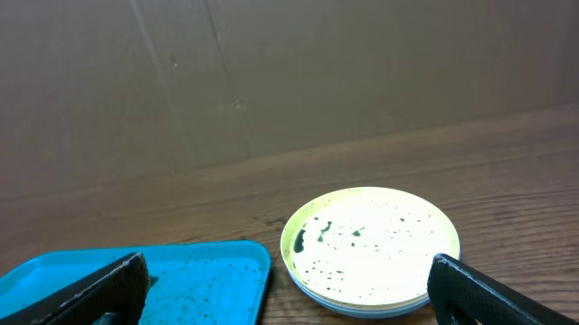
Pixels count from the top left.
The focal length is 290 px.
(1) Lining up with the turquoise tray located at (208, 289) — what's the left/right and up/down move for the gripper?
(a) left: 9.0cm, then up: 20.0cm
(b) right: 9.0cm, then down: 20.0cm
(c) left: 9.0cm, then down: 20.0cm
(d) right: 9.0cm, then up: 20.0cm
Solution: (c)
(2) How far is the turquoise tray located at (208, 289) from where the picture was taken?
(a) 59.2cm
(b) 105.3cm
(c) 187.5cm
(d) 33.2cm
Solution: (d)
